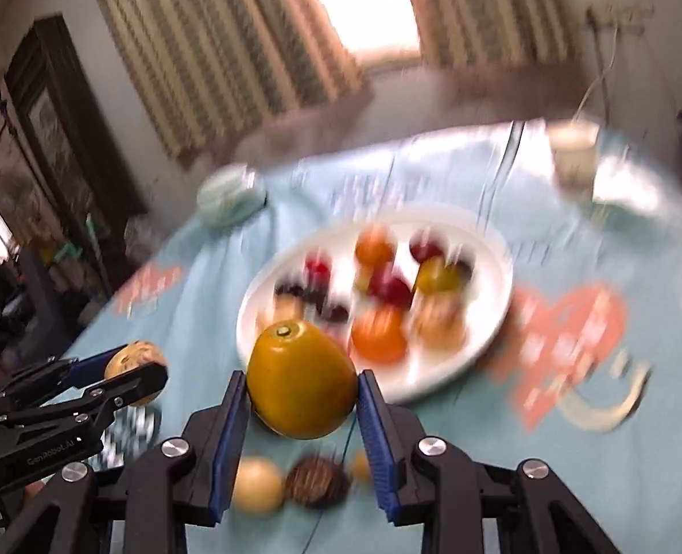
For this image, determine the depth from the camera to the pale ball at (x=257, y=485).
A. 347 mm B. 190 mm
B.

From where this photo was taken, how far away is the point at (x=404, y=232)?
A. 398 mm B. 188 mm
A.

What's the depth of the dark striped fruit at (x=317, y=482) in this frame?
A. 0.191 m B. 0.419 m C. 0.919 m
A.

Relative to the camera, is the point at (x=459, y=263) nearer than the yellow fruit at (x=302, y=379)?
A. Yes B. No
B.

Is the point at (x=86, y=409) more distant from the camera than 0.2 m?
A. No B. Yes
A.

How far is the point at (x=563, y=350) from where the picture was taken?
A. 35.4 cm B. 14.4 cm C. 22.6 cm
C.

